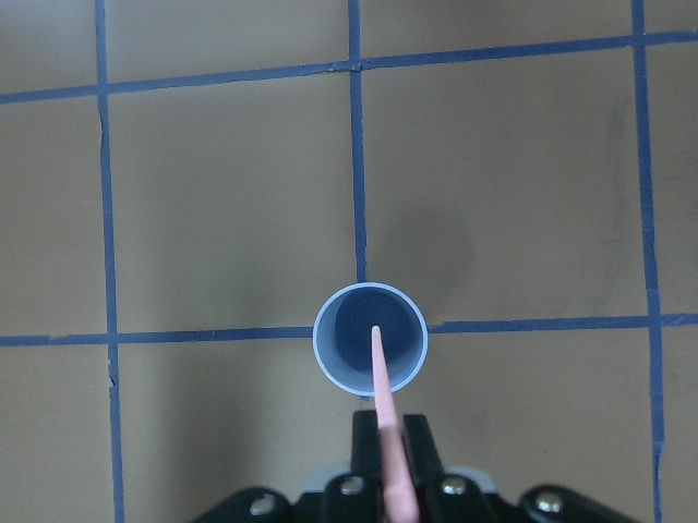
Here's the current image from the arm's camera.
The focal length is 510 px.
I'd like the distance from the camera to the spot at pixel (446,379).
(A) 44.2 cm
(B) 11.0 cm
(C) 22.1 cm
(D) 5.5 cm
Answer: A
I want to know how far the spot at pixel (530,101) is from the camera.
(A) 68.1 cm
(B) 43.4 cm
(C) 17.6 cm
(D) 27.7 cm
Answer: B
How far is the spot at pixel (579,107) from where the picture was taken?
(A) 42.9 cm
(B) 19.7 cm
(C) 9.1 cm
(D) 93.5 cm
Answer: A
